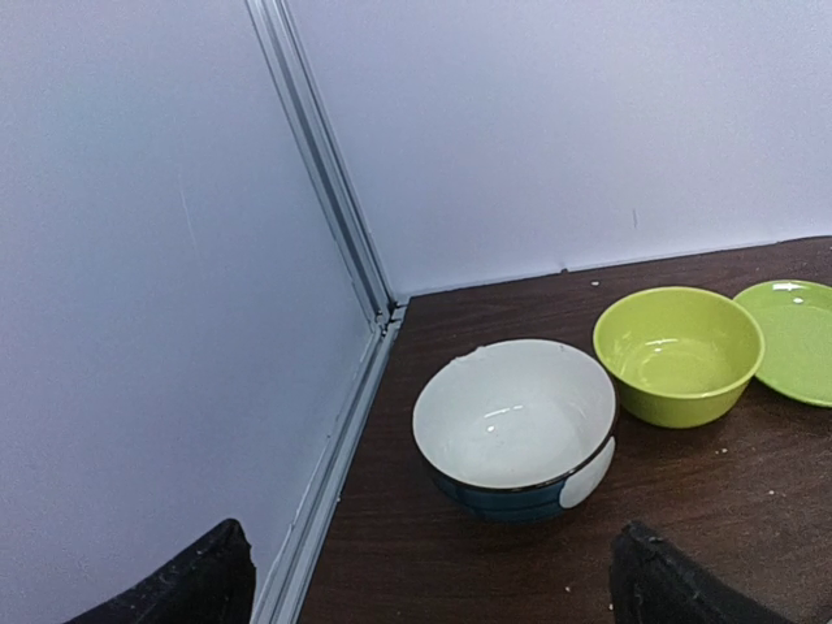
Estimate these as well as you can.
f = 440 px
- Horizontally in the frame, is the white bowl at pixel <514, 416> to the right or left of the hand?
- Right
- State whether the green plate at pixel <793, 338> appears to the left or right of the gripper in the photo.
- Right
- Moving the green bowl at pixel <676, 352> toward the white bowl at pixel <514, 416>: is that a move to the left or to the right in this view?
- Left
